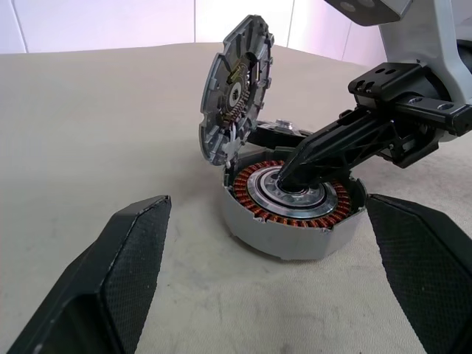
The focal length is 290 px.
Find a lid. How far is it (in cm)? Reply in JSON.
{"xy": [238, 81], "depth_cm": 15.0}
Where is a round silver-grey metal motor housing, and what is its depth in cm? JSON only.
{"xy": [289, 243], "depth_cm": 14.5}
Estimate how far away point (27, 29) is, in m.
0.515
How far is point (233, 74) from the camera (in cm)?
14.0
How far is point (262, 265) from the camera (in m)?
0.149
